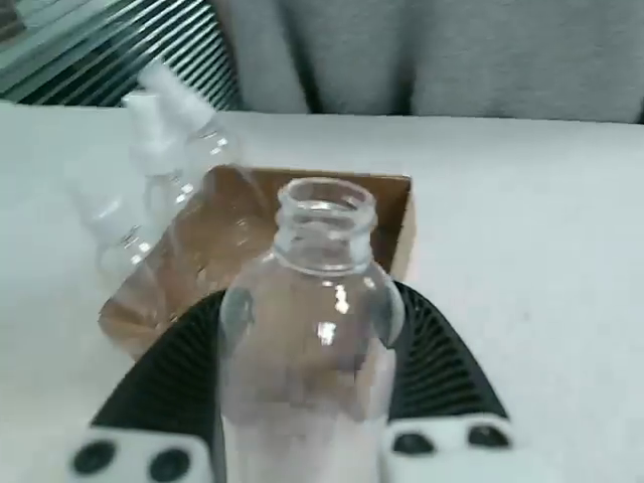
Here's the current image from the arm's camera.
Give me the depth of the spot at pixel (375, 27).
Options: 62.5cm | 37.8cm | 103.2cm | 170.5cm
37.8cm
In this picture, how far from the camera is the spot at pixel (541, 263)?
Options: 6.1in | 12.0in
12.0in
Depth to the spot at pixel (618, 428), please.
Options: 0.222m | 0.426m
0.222m
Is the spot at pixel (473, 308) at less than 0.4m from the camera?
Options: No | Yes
Yes
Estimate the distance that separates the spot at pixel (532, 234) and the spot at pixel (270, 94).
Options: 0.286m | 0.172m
0.286m
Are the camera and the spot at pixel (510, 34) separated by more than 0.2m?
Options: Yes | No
Yes
